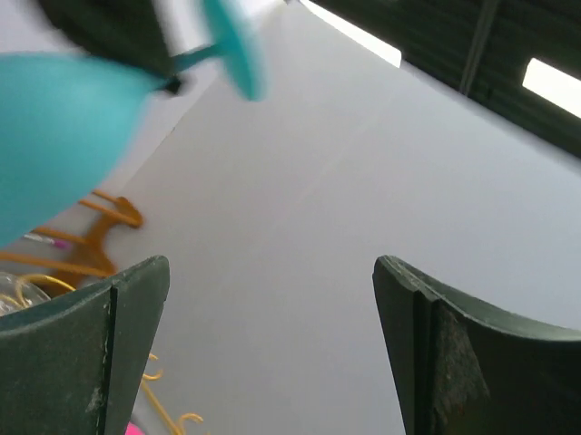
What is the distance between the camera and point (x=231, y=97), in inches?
35.3 inches
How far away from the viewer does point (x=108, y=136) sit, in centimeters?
18.6 centimeters
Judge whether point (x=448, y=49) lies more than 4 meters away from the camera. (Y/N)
N
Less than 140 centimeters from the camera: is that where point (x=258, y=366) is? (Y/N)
Y
